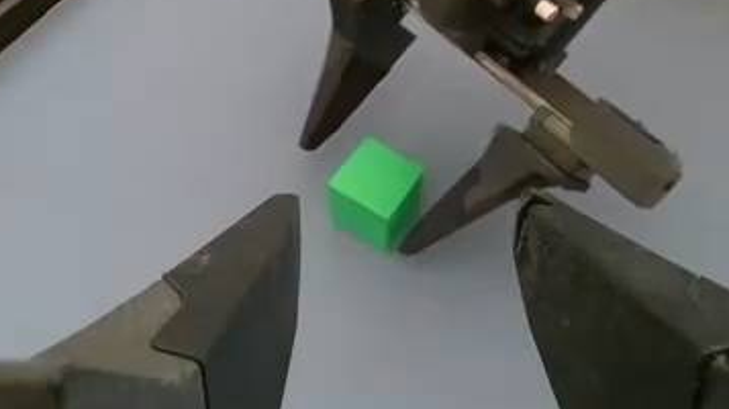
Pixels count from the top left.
[request] Fingertips to the small green cube, what's the distance in cm? Tell me briefly.
[reply] approx 16.2 centimeters
